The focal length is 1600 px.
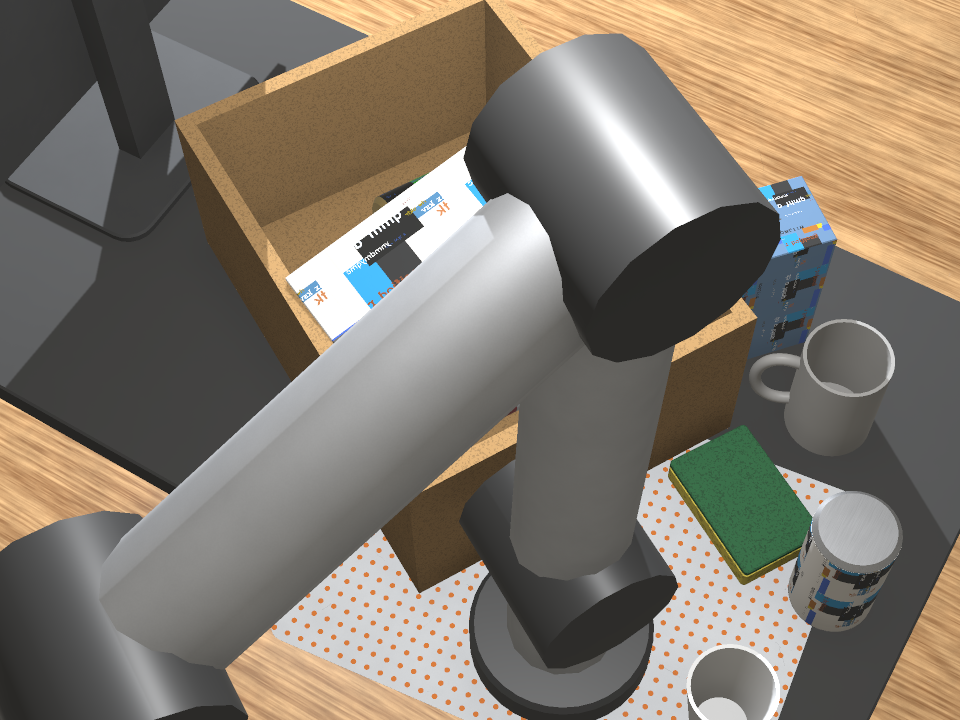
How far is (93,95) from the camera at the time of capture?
1.54m

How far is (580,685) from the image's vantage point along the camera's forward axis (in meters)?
1.20

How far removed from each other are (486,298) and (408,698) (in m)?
1.56

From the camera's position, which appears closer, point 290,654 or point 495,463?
point 495,463

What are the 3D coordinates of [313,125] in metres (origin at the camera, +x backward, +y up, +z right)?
(-1.388, 0.204, -0.145)

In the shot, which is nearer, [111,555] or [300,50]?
[111,555]

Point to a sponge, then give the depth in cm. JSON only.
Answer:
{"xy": [742, 503], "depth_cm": 128.5}

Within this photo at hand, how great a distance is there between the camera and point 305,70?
1.34 meters

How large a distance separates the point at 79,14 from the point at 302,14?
0.31 m

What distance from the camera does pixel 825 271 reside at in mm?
1300

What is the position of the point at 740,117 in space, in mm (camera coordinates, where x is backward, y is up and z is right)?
(-2747, 417, 448)

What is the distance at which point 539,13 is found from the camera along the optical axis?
2877mm

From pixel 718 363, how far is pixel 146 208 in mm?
560

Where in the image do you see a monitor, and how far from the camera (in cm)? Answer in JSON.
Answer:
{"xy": [94, 145], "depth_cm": 150.4}

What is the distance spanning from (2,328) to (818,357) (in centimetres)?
70.8

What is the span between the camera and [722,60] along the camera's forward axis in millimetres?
2815

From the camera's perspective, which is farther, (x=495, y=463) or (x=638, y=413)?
(x=495, y=463)

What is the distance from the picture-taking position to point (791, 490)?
129.0cm

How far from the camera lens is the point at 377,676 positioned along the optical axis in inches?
48.81
